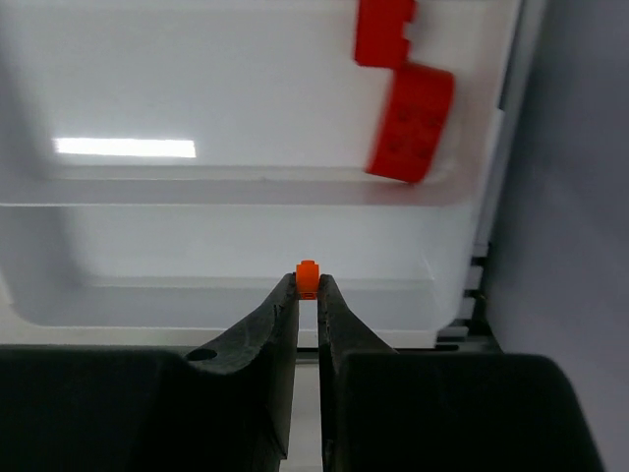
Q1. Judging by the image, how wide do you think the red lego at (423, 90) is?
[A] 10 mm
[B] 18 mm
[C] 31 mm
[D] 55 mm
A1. C

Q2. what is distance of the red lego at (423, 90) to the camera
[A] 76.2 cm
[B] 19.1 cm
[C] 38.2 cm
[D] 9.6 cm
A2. B

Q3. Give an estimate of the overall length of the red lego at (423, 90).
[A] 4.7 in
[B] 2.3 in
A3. B

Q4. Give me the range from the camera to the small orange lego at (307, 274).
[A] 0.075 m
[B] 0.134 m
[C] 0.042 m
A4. B

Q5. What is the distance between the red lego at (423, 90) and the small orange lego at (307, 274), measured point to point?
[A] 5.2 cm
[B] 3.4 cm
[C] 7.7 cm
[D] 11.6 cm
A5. D

